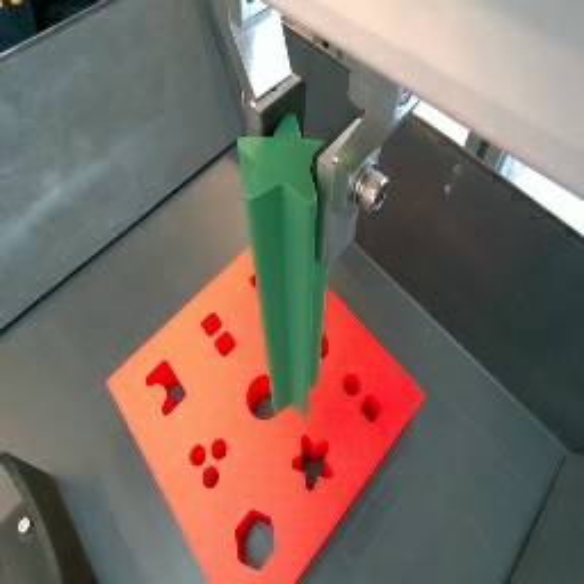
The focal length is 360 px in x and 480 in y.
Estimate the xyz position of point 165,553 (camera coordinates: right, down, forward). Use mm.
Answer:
(-115, 189, 339)

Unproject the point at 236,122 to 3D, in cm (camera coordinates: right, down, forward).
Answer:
(-8.0, -20.7, 57.8)

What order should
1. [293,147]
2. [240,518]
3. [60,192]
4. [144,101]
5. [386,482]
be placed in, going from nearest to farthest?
[293,147], [240,518], [386,482], [60,192], [144,101]

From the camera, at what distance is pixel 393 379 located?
1.170 ft

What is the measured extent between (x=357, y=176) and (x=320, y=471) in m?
0.286

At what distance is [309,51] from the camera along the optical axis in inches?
16.84

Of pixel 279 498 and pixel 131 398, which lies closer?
pixel 279 498

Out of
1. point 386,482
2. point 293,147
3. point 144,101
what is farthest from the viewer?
point 144,101

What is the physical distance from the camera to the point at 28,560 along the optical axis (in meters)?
0.332

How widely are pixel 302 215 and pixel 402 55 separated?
5.6cm

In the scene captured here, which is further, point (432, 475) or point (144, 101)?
point (144, 101)

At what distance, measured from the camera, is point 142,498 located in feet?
1.180

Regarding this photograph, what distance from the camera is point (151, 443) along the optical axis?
0.333 meters

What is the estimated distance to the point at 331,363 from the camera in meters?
0.365

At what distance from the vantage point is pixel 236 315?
0.390 metres

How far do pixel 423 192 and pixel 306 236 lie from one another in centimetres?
30.4

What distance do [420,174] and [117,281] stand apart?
1.273ft

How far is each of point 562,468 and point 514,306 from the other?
0.134m

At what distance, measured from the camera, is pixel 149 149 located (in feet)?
1.671

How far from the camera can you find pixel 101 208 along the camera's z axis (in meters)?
0.483

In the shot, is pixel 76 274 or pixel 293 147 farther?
pixel 76 274

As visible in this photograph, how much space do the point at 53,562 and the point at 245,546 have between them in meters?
0.159

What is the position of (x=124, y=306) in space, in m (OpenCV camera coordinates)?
(-0.206, 0.014, 0.454)
